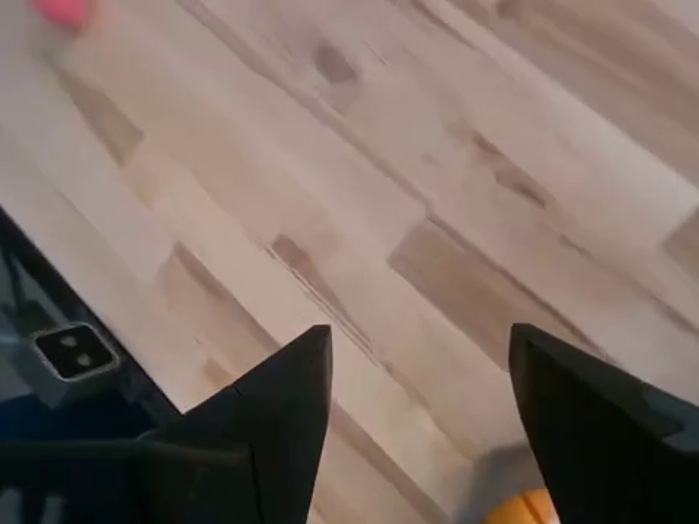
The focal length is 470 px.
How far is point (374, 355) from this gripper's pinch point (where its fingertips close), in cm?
18.0

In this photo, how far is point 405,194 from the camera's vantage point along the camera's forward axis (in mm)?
271

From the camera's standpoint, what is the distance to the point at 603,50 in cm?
22.8

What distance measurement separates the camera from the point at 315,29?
0.936 ft

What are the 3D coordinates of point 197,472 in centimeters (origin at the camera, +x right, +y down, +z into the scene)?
(-1.5, 2.0, 4.6)

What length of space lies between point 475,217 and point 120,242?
253 mm

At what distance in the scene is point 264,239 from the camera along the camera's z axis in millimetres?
307

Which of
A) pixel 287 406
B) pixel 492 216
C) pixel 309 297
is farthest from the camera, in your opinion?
pixel 309 297

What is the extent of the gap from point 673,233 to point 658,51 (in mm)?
89

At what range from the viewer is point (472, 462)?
0.872 feet

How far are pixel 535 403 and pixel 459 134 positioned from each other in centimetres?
19.7

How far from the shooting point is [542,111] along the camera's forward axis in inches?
9.46

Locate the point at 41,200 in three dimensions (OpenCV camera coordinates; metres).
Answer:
(-0.236, -0.048, 0.379)

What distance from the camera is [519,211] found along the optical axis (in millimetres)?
248

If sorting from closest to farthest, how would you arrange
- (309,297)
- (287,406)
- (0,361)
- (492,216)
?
(287,406) → (492,216) → (309,297) → (0,361)

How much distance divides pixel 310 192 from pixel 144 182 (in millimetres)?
129

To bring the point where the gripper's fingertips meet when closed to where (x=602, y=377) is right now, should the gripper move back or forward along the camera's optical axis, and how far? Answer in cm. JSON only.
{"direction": "back", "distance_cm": 3.4}

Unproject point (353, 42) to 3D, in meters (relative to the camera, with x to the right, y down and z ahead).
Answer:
(0.003, -0.128, 0.277)

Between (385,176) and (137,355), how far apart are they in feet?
0.733

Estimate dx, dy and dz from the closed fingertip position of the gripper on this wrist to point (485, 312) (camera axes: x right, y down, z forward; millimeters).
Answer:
(57, 9, 150)

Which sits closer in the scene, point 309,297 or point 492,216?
point 492,216

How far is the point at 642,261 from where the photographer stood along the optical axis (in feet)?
0.745

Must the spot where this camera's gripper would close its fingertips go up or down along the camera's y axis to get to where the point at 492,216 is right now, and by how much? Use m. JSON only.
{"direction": "up", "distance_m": 0.044}

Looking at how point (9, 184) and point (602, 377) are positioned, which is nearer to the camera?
point (602, 377)

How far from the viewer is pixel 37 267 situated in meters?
0.382

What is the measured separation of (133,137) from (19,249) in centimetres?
14.1

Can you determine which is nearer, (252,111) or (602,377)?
(602,377)
